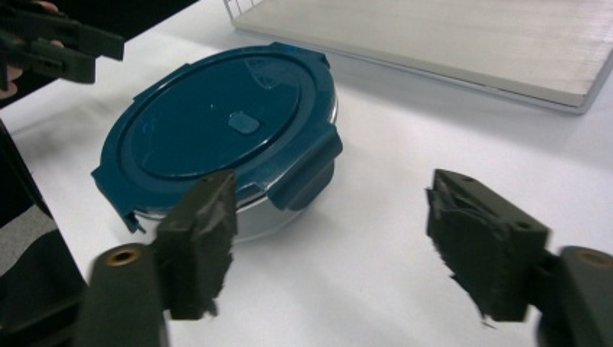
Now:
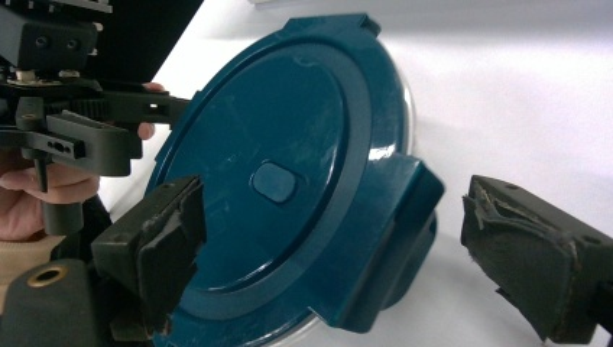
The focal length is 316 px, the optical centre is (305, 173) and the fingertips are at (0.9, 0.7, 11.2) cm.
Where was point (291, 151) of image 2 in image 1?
[259, 109]
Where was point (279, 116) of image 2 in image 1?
[254, 92]
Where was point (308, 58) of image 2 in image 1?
[282, 66]
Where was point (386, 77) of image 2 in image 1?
[329, 89]
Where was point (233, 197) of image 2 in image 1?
[212, 128]
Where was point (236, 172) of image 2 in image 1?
[216, 114]
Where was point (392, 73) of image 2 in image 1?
[332, 89]
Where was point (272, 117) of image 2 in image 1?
[249, 92]
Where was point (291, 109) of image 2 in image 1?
[264, 90]
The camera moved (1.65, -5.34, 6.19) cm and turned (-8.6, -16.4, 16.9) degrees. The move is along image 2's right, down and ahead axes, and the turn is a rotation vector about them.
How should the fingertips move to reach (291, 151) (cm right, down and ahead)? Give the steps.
Match in image 1: (259, 109)
Lens distortion: small
With the camera's turn undone = (259, 109) rotated by (8.6, 16.4, -16.9) degrees = (324, 62)
Shift in y = 62 - 151 = -89 px
Pixels from centre = 62 - 173 = -111 px
Depth = (focal length * move down - pixels from centre * move ahead) / shift = (316 * (-5.34) - (-111) * 6.19) / (-89) = (-1687.44 - (-687.09)) / (-89) = -1000.35 / (-89) = 11.2 cm
Right of the camera = (x - centre x) * depth / focal length = (291 - 305) * 11.2 / 316 = -0.5 cm
Down from the camera = (y - centre y) * depth / focal length = (151 - 173) * 11.2 / 316 = -0.8 cm
From the fingertips = (right, down, depth) - fingertips = (-0.5, -0.8, 11.2) - (0.9, 0.7, 11.2) = (-1.4, -1.5, 0.0) cm
If I closed now, would that point be between the fingertips? maybe
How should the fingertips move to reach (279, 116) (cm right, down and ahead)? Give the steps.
Match in image 1: (254, 92)
Lens distortion: small
With the camera's turn undone = (254, 92) rotated by (8.6, 16.4, -16.9) degrees = (314, 47)
Shift in y = 47 - 116 = -69 px
Pixels from centre = 47 - 173 = -126 px
Depth = (focal length * move down - pixels from centre * move ahead) / shift = (316 * (-5.34) - (-126) * 6.19) / (-69) = (-1687.44 - (-779.94)) / (-69) = -907.5 / (-69) = 13.2 cm
Right of the camera = (x - centre x) * depth / focal length = (279 - 305) * 13.2 / 316 = -1.1 cm
Down from the camera = (y - centre y) * depth / focal length = (116 - 173) * 13.2 / 316 = -2.4 cm
From the fingertips = (right, down, depth) - fingertips = (-1.1, -2.4, 13.2) - (0.9, 0.7, 11.2) = (-2.0, -3.1, 2.0) cm
If I closed now, would that point be between the fingertips? no
